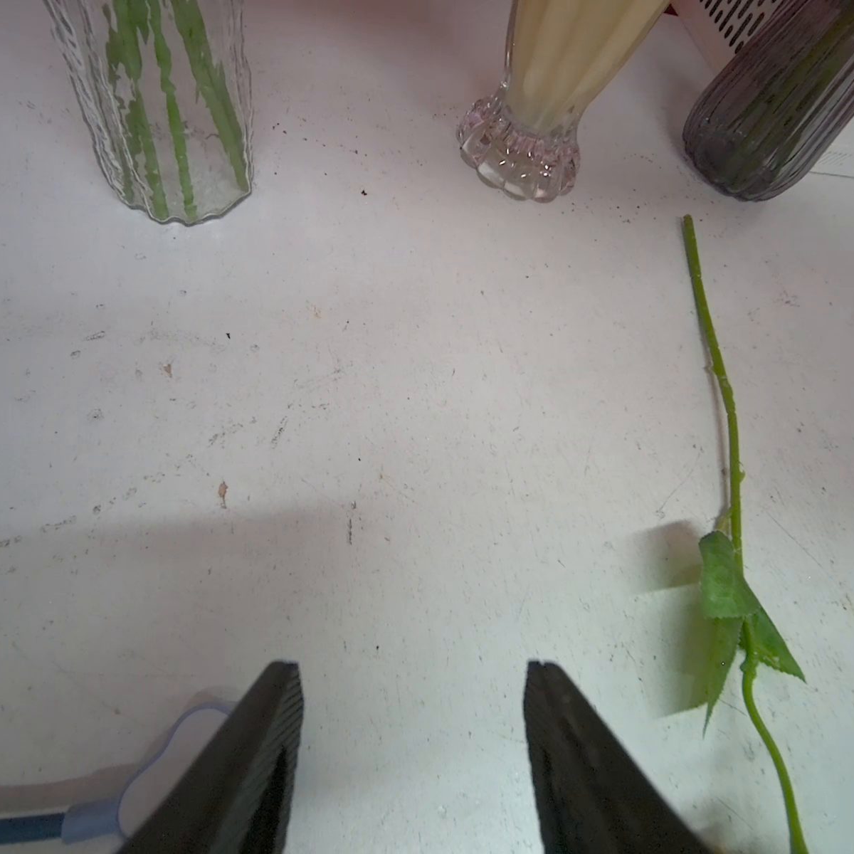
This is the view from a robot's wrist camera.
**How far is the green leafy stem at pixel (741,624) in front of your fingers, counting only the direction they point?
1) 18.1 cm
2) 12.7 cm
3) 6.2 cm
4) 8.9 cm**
4

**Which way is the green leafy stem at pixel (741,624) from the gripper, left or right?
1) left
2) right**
2

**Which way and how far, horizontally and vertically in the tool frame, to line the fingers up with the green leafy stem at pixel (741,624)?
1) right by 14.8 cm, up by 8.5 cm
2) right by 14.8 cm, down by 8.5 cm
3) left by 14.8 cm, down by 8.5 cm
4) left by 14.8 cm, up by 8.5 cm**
2

